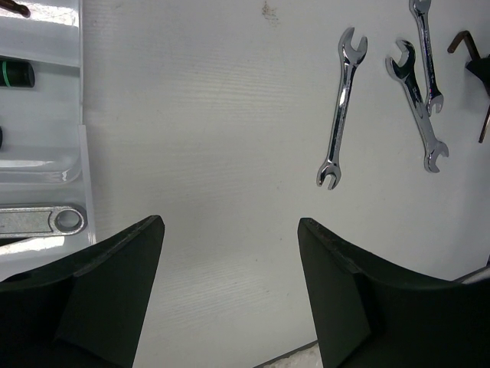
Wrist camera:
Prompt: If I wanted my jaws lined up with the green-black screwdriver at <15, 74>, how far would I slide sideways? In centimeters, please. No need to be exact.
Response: 14 centimeters to the left

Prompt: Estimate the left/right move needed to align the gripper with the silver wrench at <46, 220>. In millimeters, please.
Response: 149 millimeters to the left

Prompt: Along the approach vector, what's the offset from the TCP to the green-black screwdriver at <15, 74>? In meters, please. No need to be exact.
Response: 0.10 meters

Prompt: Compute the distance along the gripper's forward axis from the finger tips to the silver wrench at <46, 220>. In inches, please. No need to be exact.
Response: 2 inches

